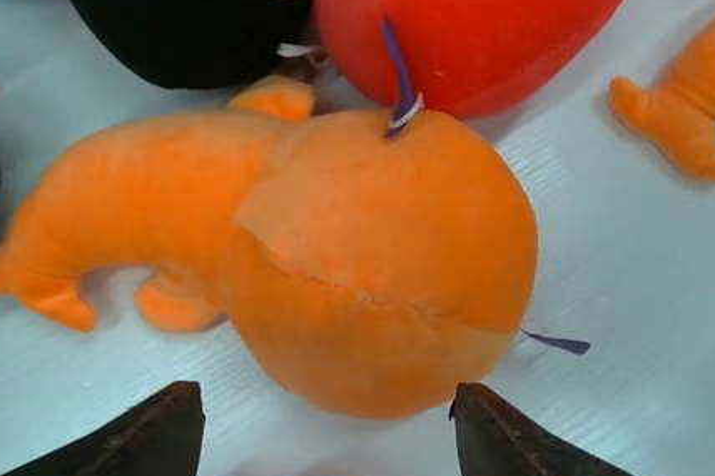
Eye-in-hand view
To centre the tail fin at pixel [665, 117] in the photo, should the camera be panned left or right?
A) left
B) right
B)
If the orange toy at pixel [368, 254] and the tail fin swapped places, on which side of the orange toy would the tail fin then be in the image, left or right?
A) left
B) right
A)
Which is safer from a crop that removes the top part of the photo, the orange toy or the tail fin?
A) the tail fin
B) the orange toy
B)
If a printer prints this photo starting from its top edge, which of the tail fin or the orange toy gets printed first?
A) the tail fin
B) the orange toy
A)
